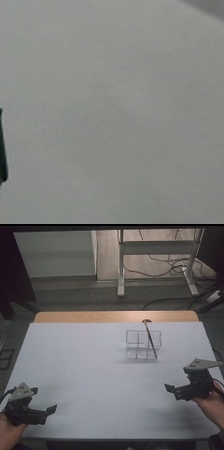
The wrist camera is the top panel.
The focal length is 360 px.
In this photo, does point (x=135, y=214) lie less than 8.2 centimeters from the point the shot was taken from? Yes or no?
No

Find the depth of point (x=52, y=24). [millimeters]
249 millimeters

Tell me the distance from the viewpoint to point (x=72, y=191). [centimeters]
19.1 centimeters

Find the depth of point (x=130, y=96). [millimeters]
212 millimeters

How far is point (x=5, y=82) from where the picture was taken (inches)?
9.1 inches

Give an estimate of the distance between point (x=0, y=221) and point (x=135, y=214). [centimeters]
6.8 centimeters

